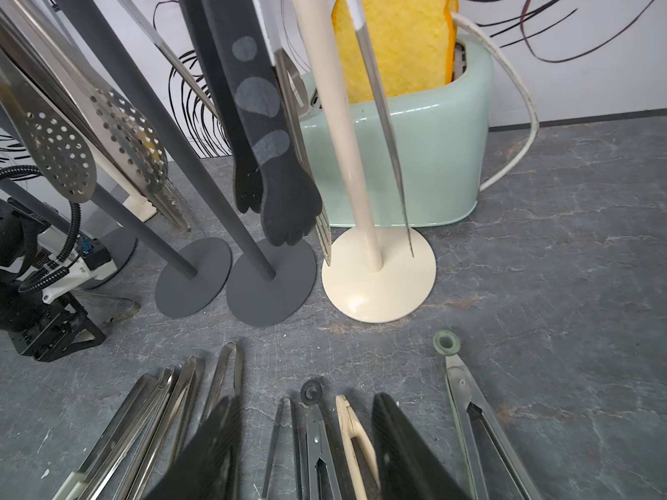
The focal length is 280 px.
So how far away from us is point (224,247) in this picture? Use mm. roughly 457mm
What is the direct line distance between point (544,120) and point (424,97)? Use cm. roughly 31.0cm
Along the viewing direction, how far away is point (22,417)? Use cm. roughly 36.6cm
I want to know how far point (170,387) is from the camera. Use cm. roughly 32.1cm
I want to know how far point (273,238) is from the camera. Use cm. roughly 16.7cm
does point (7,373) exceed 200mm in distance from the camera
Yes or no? yes
